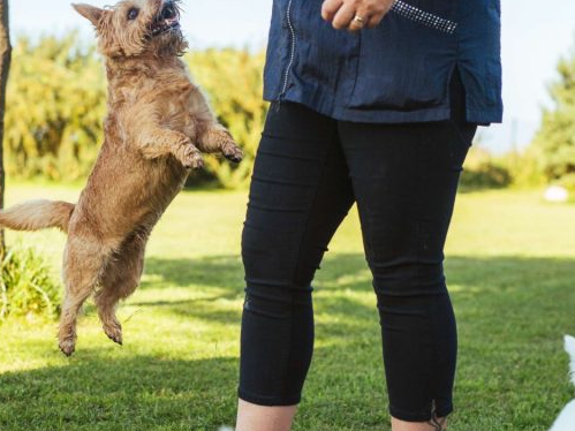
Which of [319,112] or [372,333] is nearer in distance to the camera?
[319,112]

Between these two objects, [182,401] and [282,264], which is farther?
[182,401]

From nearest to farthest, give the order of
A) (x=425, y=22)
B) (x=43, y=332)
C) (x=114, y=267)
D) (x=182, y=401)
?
(x=425, y=22) < (x=114, y=267) < (x=182, y=401) < (x=43, y=332)

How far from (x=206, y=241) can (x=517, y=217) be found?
11.4m

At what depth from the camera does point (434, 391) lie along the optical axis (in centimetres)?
282

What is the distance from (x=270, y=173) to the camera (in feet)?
9.30

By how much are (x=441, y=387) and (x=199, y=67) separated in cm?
2449

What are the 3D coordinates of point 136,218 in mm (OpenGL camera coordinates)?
(-528, -10, -3335)

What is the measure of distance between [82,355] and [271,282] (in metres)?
3.06

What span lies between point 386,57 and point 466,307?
6100 millimetres

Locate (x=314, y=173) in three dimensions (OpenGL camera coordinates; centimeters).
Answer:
(8, 12, -281)

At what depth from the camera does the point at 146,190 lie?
128 inches

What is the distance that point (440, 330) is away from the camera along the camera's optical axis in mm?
2808

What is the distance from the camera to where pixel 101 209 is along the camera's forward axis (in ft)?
11.1

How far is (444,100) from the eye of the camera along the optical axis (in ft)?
8.53

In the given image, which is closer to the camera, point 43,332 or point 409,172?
point 409,172

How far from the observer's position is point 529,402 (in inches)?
193

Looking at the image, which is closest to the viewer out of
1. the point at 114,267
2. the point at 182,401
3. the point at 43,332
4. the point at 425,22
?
the point at 425,22

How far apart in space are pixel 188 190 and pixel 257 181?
23.9 m

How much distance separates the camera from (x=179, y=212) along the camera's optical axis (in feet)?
62.5

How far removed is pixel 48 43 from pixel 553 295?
2412 cm

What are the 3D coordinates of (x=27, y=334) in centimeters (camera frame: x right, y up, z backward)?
(-169, -77, -616)

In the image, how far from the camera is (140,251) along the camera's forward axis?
362 centimetres
